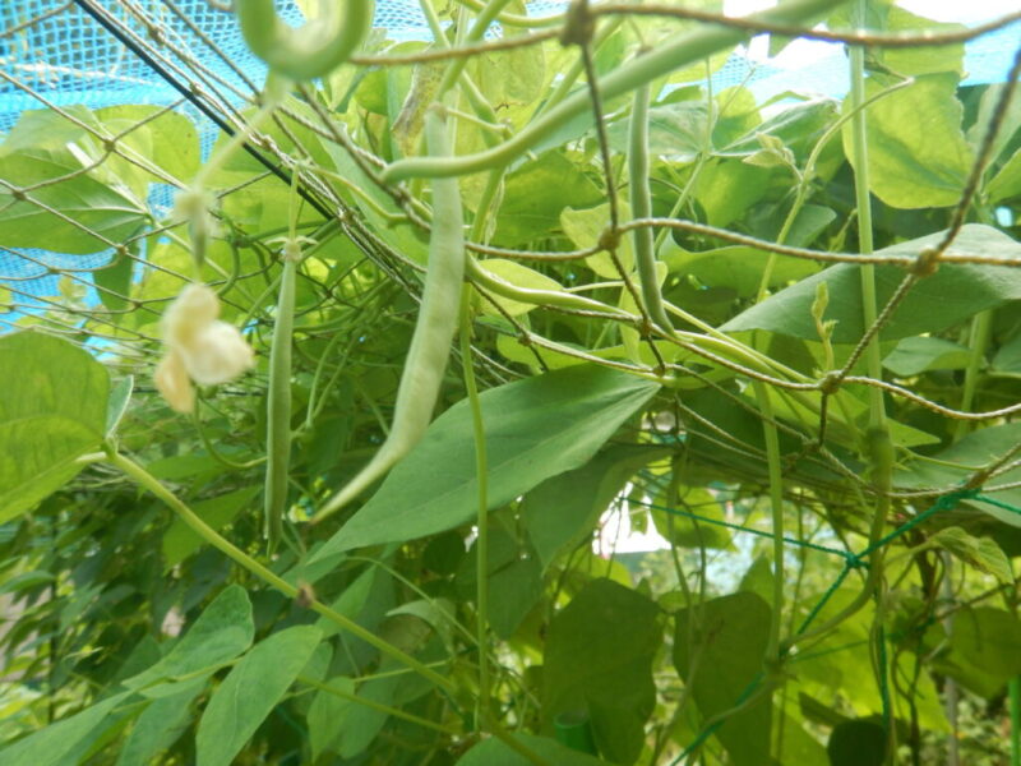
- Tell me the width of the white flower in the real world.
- 2.0cm
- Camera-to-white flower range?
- 27.7cm
